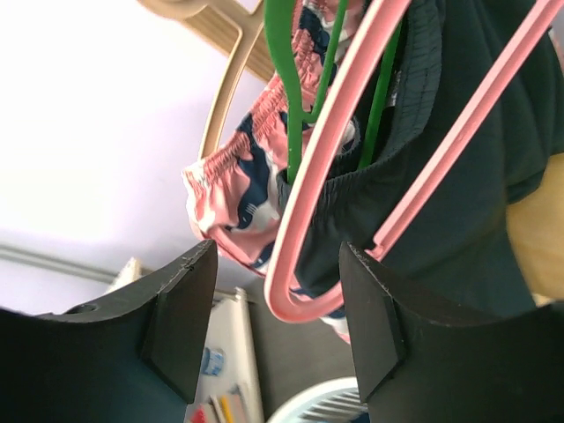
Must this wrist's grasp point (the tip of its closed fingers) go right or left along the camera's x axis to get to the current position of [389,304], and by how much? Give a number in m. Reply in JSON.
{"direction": "right", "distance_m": 0.029}

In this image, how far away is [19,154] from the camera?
61.2cm

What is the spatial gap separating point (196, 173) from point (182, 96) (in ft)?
0.934

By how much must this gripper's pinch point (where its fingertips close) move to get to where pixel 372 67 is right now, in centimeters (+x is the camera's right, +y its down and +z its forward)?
(4.9, -9.2, 2.8)

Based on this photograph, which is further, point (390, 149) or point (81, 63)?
point (81, 63)

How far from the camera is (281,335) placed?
2.700 ft

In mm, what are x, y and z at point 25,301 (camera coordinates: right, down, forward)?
(-578, 203, 765)

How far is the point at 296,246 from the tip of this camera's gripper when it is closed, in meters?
0.059

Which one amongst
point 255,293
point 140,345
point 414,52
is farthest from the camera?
point 255,293

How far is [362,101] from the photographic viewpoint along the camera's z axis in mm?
307

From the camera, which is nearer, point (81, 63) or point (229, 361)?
point (81, 63)

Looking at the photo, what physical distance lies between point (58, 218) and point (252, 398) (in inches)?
22.46

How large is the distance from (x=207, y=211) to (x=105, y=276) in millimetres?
701

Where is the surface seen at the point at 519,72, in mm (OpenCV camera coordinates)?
(279, -163, 403)

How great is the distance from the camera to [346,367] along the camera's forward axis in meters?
0.654

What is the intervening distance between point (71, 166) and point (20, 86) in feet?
0.531

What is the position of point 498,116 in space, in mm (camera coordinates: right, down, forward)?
(230, -101, 366)

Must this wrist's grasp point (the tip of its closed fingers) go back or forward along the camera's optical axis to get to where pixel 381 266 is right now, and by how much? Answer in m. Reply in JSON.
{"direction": "back", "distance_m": 0.035}

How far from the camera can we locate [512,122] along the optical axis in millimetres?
401

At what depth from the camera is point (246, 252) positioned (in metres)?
0.370

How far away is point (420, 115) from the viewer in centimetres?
28.9

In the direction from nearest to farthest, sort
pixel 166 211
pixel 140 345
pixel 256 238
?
pixel 140 345 < pixel 256 238 < pixel 166 211

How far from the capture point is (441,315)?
7.3cm

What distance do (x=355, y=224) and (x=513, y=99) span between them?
10.76 inches

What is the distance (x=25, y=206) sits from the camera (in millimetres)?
707

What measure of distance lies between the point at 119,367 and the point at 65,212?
802 mm

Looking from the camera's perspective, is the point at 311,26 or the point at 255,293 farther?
the point at 255,293
